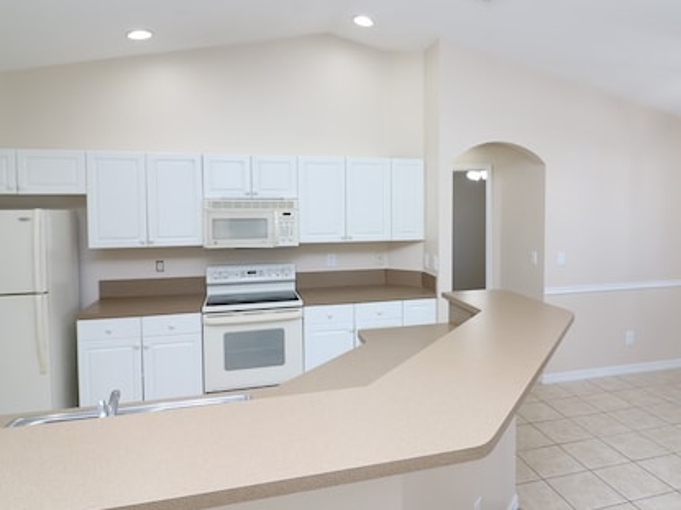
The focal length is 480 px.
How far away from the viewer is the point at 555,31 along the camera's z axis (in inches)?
128

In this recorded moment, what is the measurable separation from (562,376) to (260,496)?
13.6 ft

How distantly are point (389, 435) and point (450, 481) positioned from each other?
0.73m

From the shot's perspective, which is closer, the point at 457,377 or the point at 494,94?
the point at 457,377

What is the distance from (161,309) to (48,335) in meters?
0.71

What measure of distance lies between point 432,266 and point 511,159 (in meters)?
1.53

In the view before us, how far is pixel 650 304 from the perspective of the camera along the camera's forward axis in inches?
176

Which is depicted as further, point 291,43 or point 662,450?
point 291,43

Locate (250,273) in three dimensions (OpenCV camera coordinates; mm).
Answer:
(-744, 145, 4254)

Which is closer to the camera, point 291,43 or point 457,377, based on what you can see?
point 457,377

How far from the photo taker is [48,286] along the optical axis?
3.51 meters

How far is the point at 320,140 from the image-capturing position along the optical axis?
450 centimetres

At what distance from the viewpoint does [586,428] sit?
348 cm

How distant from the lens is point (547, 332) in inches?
79.4

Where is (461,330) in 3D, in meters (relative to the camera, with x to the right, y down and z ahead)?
(0.54, 0.33, 2.10)

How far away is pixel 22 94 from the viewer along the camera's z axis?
13.3ft

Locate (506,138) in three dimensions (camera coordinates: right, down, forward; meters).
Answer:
(1.47, -1.03, 4.09)

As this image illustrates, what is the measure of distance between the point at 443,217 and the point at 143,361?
258 cm

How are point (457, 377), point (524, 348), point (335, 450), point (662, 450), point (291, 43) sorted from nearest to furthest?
point (335, 450) < point (457, 377) < point (524, 348) < point (662, 450) < point (291, 43)

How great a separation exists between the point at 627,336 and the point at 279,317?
3.31 m

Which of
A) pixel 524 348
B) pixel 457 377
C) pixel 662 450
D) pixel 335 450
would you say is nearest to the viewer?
pixel 335 450

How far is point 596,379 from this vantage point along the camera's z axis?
4.39 m

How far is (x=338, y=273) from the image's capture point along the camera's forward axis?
463 cm
